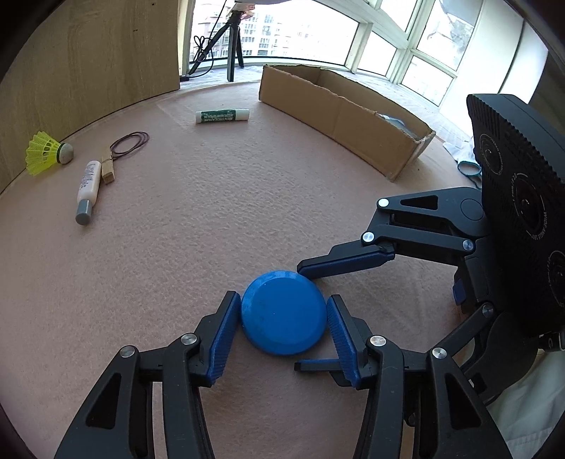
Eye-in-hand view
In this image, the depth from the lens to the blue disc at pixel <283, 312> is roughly 11.2 centimeters.
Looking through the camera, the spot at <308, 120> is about 27.0 centimeters away.
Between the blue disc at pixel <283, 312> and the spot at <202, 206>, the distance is 10.3 centimeters.
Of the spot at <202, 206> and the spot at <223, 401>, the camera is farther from the spot at <202, 206>.
